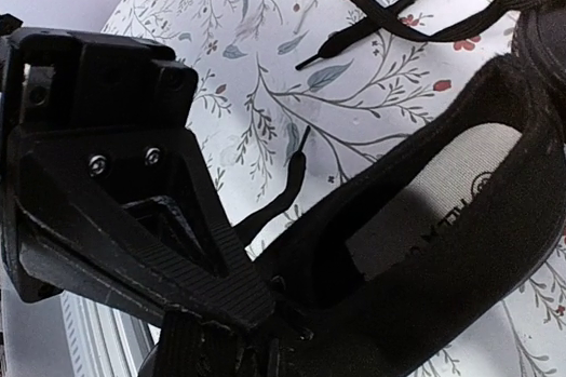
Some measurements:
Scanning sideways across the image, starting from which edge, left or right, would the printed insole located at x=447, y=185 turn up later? left
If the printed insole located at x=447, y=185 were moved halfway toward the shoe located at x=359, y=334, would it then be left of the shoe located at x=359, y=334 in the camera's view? no
